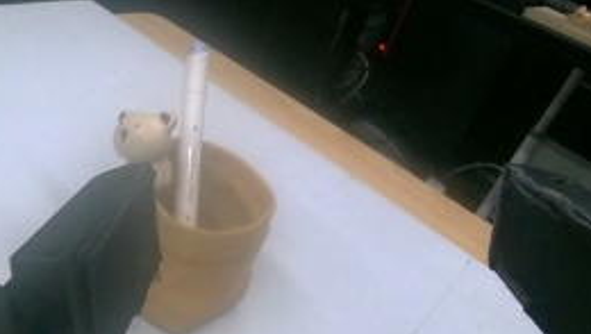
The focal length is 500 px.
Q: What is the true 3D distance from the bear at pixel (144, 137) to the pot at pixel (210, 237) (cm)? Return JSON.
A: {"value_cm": 5.5}
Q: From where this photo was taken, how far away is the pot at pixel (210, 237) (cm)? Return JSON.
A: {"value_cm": 21.7}
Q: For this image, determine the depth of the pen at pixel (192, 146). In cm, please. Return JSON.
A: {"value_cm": 25.0}
